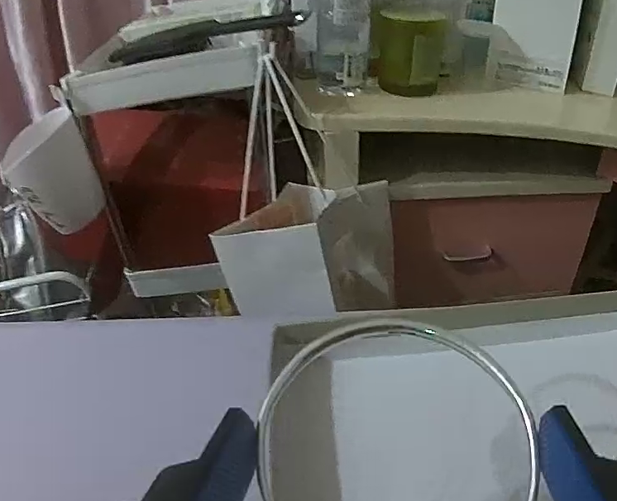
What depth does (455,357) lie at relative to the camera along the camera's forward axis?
25.6cm

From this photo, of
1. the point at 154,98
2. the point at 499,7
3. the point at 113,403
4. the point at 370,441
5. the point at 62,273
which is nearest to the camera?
the point at 370,441

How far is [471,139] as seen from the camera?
0.644 metres

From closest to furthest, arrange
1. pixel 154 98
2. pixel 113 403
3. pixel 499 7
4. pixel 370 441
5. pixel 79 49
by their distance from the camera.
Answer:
pixel 370 441
pixel 113 403
pixel 154 98
pixel 499 7
pixel 79 49

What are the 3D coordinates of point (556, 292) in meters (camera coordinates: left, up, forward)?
(-0.381, -0.061, 0.718)

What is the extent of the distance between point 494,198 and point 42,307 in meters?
0.630

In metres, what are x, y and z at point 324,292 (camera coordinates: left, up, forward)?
(-0.016, -0.043, 0.525)

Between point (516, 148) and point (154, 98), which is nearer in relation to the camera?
point (154, 98)

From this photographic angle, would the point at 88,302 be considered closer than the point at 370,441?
No

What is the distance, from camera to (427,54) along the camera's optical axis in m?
0.527

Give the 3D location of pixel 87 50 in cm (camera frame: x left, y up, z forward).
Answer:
(39.1, 34.3, 77.1)

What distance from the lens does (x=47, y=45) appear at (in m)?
0.745

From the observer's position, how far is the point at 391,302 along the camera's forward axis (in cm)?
64.3

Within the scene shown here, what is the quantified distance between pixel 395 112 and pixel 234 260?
229mm

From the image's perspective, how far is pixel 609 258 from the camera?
0.874m

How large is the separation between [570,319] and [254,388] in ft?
0.580

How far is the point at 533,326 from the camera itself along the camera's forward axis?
0.839 feet

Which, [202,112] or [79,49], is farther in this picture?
[79,49]

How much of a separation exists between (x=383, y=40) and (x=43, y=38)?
58.9cm

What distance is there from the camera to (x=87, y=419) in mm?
245

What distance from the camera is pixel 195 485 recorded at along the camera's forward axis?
0.268 ft

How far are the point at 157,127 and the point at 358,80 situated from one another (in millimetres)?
258

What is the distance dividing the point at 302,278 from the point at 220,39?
27.1 centimetres
